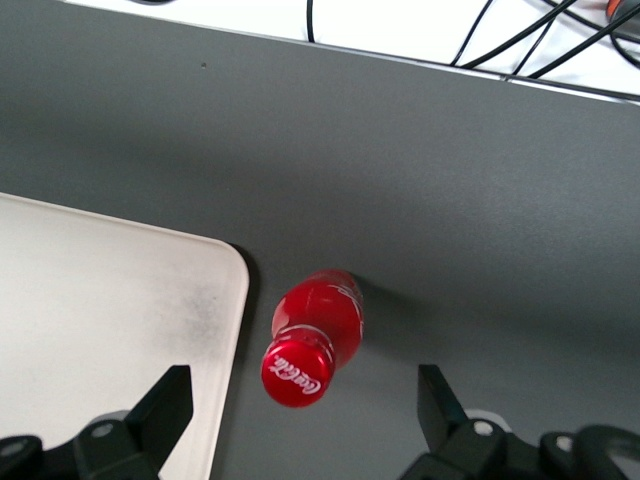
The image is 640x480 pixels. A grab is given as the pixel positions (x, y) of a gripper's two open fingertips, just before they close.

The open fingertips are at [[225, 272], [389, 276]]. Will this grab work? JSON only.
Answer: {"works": false, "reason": "misses"}

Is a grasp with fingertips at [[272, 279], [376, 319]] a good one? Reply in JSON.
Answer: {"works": false, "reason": "slips"}

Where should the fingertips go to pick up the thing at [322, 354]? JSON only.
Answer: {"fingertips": [[253, 329], [356, 370]]}

